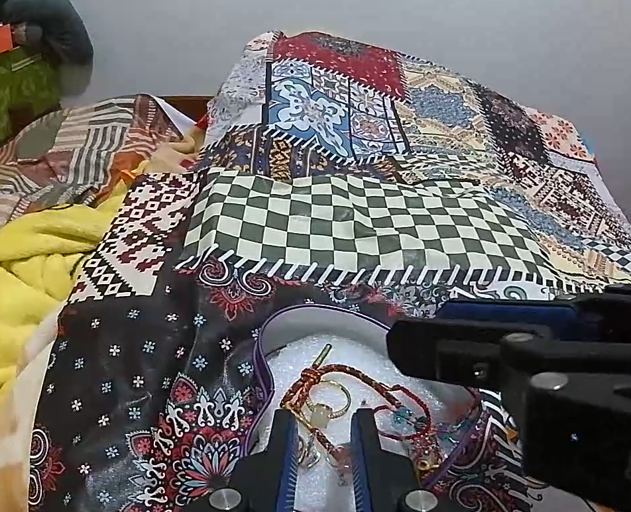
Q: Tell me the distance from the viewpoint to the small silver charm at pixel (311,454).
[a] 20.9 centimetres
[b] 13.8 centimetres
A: b
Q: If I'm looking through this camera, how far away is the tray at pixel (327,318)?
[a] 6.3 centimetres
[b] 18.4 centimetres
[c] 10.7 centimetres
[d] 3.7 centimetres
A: b
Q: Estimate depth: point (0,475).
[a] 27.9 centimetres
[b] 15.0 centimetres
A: b
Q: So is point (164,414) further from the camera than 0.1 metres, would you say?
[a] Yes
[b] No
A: a
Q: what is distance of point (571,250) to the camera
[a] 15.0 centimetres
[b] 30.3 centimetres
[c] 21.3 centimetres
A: b
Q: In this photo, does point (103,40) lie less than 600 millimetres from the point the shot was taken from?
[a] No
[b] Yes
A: a
